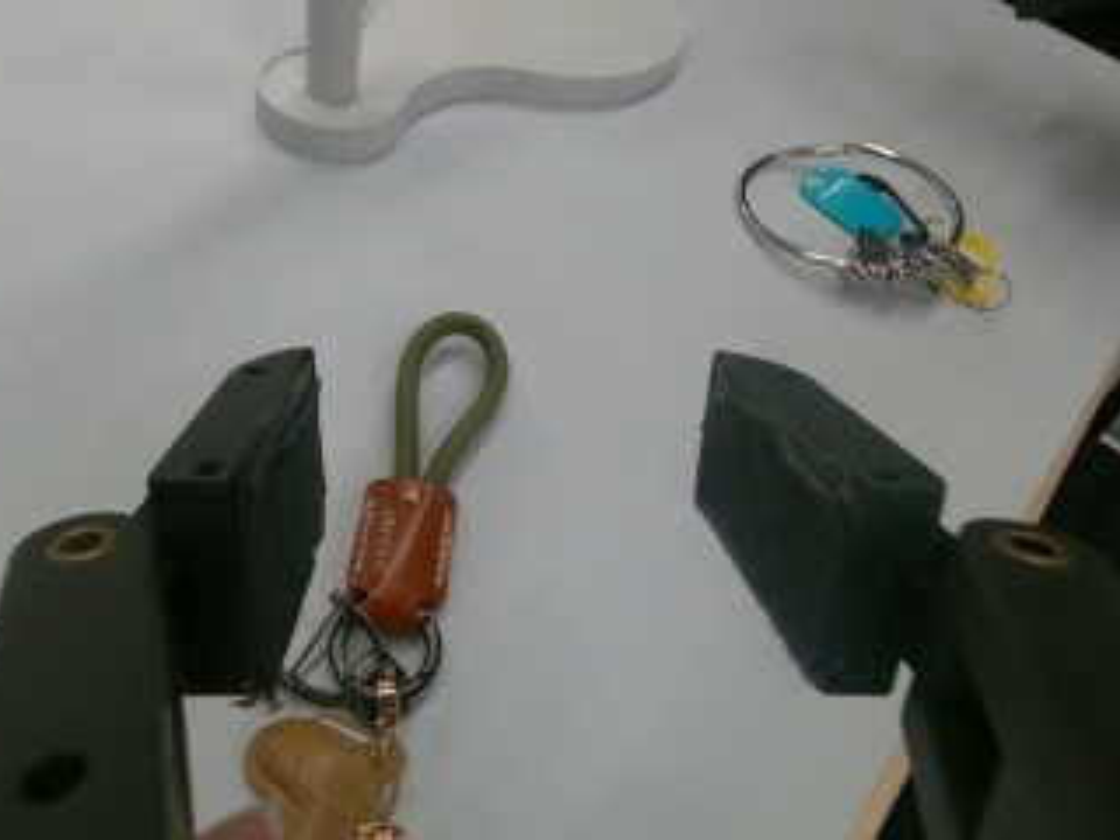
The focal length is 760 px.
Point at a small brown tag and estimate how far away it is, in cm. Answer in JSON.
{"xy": [407, 526], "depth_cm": 20.0}
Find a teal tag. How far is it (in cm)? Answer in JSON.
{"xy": [855, 204], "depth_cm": 32.8}
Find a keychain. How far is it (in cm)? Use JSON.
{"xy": [323, 761], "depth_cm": 16.9}
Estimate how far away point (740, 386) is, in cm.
10.0
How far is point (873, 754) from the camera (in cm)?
20.1
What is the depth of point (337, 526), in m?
0.21
